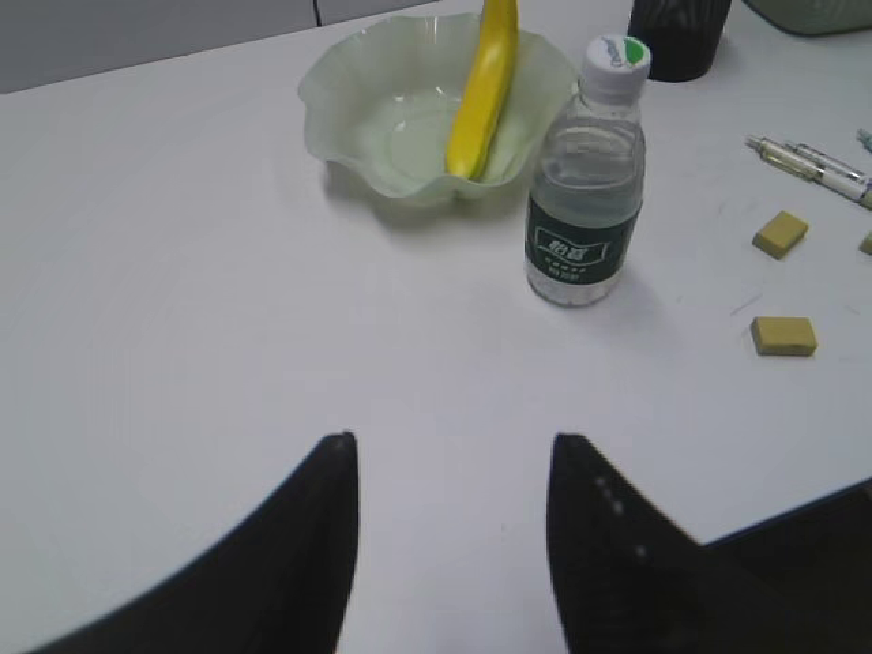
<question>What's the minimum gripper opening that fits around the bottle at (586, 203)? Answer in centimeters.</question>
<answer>5.9 centimeters</answer>
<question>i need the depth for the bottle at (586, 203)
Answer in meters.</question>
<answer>0.366 meters</answer>
